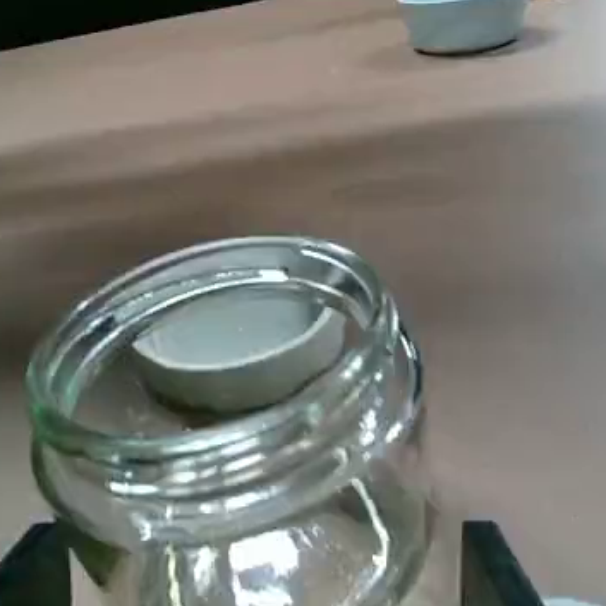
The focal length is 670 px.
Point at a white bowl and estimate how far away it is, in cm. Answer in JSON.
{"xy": [469, 14], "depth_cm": 55.9}
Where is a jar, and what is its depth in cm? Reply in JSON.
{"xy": [241, 529], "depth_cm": 12.3}
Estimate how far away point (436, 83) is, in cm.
51.2
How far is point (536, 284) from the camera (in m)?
0.255
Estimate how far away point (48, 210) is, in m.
0.417
